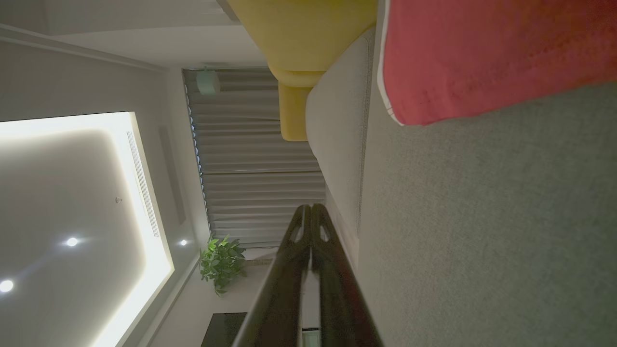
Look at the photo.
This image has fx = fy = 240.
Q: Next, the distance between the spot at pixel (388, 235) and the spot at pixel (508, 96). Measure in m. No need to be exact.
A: Around 0.21m.
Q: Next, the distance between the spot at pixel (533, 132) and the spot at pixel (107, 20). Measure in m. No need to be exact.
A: Around 2.28m.
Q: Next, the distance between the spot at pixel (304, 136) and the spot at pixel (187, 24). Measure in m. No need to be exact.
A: Around 1.56m.
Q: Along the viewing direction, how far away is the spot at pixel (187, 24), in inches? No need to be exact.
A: It's about 60in away.
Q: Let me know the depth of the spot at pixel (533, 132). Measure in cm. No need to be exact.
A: The spot at pixel (533, 132) sits about 11cm away.
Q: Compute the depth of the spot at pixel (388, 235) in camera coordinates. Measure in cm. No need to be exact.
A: It's about 29cm away.
